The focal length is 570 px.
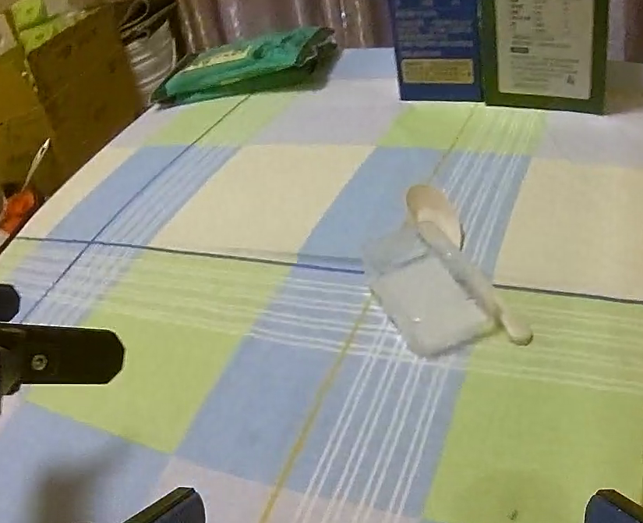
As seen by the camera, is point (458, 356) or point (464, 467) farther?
point (458, 356)

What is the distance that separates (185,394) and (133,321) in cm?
9.6

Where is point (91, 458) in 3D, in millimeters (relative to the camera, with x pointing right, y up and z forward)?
(-143, -114, 323)

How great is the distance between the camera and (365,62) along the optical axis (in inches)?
29.21

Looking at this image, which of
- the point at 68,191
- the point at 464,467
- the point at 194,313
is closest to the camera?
the point at 464,467

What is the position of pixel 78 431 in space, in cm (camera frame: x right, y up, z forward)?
(-15.9, -10.3, 34.3)

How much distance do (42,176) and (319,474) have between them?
118.4cm

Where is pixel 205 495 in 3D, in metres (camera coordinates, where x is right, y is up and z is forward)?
(-0.064, -0.121, 0.288)

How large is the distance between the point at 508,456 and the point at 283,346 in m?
0.157

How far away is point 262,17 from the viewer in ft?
5.459

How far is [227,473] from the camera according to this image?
0.297 metres

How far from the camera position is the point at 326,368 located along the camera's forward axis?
34.5 centimetres

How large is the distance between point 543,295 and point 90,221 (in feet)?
1.411

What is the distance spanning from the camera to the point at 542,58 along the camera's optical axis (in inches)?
20.61

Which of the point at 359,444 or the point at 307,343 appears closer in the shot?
the point at 359,444

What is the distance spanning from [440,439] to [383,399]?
0.042 meters

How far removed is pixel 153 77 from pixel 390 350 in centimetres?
147.9

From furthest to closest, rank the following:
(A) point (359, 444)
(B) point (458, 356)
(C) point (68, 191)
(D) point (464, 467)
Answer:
(C) point (68, 191) → (B) point (458, 356) → (A) point (359, 444) → (D) point (464, 467)

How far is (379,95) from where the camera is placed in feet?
2.106

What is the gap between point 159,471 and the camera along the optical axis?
1.005 feet

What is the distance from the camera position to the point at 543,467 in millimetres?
261

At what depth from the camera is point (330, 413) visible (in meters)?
0.317
